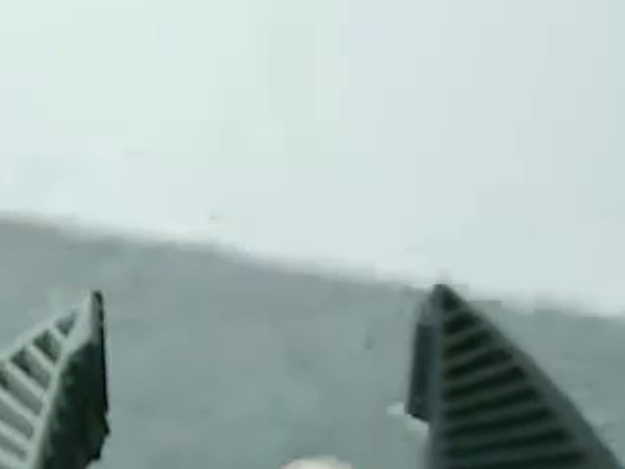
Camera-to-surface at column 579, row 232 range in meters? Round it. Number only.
0.54

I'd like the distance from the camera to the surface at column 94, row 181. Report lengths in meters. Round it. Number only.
0.56

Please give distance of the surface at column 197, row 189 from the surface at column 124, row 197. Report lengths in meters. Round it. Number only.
0.05

